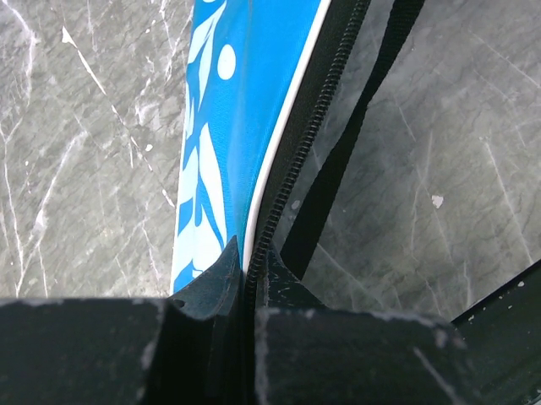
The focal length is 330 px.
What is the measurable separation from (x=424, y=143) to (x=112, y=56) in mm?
299

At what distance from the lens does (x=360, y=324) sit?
0.033m

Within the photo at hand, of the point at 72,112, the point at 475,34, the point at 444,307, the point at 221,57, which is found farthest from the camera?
the point at 72,112

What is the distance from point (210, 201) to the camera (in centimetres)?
17.2

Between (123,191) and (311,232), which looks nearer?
(311,232)

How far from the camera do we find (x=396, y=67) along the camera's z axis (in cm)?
27.1

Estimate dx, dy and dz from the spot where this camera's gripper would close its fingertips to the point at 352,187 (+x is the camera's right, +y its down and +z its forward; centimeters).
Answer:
(7.1, -3.1, 11.0)

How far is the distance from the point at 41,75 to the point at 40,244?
0.172 m

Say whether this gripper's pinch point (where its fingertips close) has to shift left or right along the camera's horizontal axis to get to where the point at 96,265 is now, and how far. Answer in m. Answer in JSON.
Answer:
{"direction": "left", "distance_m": 0.143}

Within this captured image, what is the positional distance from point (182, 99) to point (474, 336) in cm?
29.8

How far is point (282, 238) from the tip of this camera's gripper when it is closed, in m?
0.114

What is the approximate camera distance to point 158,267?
0.900ft

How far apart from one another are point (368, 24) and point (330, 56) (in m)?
0.229

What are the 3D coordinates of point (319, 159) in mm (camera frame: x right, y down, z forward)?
(41, -37, 268)

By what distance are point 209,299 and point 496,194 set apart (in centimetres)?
24.4

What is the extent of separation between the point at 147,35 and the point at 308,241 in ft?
0.825

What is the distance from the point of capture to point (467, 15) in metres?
0.269

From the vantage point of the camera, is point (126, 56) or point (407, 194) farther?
point (126, 56)

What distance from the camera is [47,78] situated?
1.083 feet

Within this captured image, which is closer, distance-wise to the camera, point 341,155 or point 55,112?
point 341,155

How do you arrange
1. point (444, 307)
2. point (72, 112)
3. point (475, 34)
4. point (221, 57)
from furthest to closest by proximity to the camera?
1. point (72, 112)
2. point (475, 34)
3. point (444, 307)
4. point (221, 57)

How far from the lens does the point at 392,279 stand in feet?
0.795

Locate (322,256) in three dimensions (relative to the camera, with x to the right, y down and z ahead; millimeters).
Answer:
(41, 40, 253)

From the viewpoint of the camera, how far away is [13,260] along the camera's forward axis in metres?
0.299

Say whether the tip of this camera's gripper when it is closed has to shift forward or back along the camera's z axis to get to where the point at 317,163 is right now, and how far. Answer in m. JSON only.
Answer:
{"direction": "forward", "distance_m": 0.118}

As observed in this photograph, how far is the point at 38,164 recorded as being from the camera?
1.027 feet

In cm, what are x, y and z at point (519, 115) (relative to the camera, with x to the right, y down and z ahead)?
(18.9, -6.8, 24.8)
